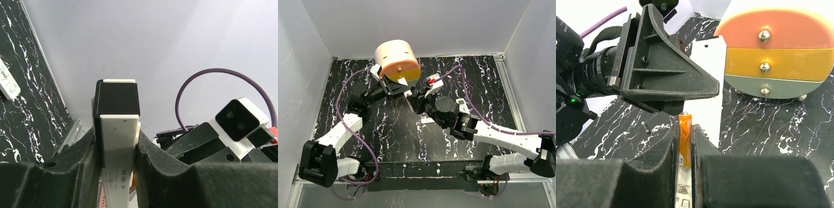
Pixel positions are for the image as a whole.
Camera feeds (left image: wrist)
In the comparison between point (157, 105) and point (195, 141), the closer to the camera is point (195, 141).
Relative to the camera, point (115, 167) sits at a depth of 119 mm.
For point (89, 131) versus point (198, 13), closer to the camera is point (89, 131).
distance from point (115, 167) to point (157, 105) is roughly 712 mm
